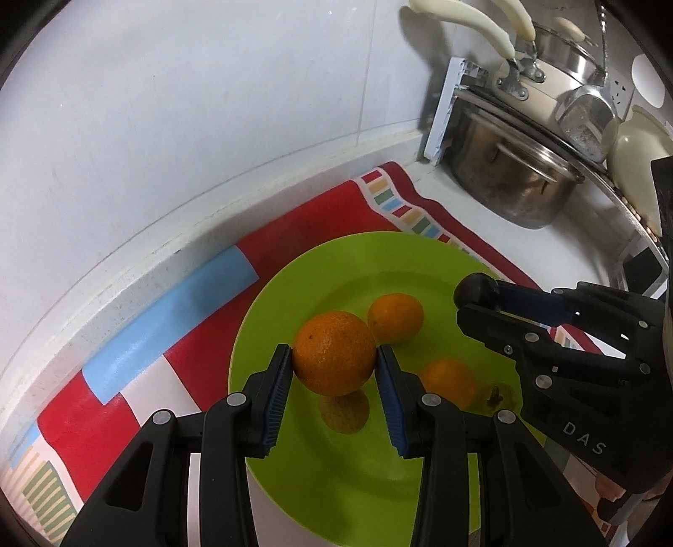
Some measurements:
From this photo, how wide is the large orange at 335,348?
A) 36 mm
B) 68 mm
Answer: A
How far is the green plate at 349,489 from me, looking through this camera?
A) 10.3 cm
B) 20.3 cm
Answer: A
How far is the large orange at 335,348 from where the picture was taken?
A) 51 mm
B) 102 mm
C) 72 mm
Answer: B
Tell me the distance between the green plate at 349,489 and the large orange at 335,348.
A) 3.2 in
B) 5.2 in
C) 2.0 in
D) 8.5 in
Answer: A
